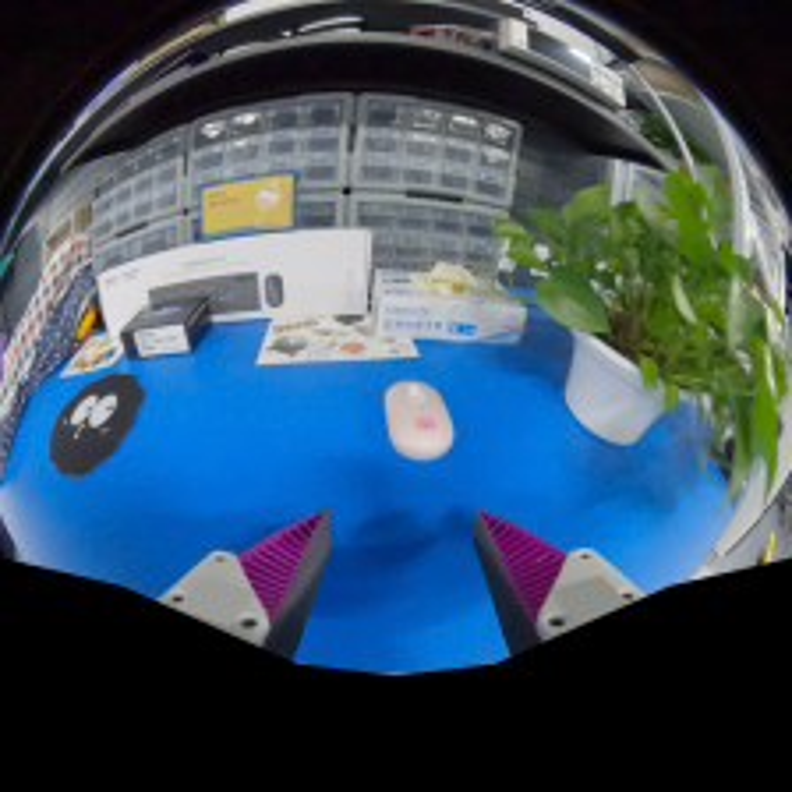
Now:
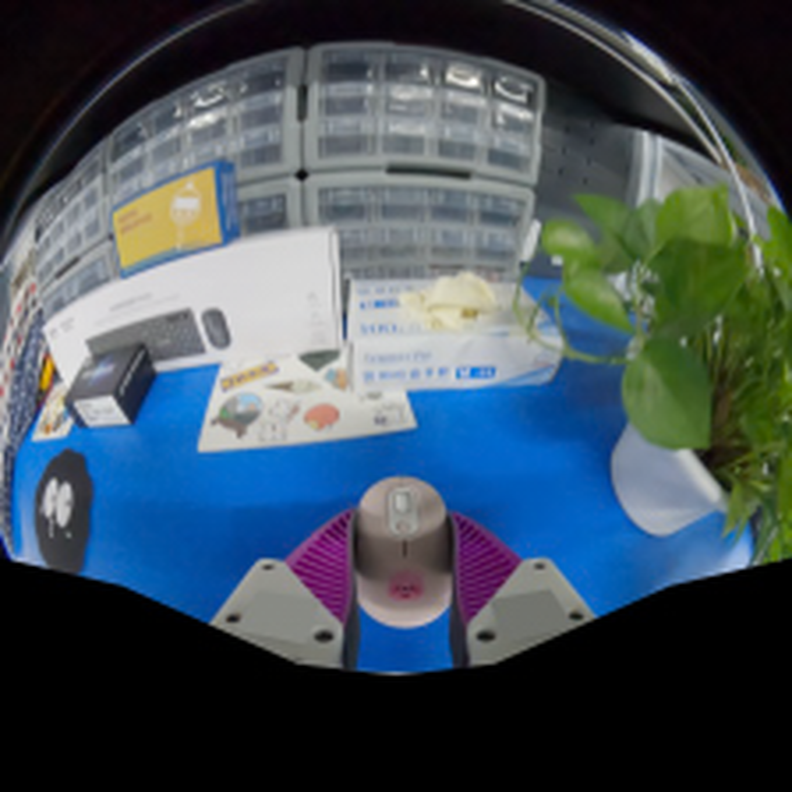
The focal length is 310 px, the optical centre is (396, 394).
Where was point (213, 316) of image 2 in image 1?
[274, 280]
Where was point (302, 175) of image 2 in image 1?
[347, 191]
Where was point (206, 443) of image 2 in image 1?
[264, 360]
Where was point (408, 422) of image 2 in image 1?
[414, 353]
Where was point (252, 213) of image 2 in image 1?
[310, 213]
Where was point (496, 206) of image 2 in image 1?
[480, 223]
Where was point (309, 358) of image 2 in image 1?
[341, 319]
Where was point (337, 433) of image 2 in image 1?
[364, 357]
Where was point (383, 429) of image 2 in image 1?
[397, 355]
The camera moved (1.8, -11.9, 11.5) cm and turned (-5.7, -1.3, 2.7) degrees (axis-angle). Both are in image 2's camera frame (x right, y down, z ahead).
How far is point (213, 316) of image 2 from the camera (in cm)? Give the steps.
Same point in image 1: (274, 280)
Lens distortion: too large to triangulate
Estimated depth: about 29.4 cm
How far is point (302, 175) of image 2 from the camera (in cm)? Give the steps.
Same point in image 1: (347, 191)
Lens distortion: too large to triangulate
Estimated depth: about 26.5 cm
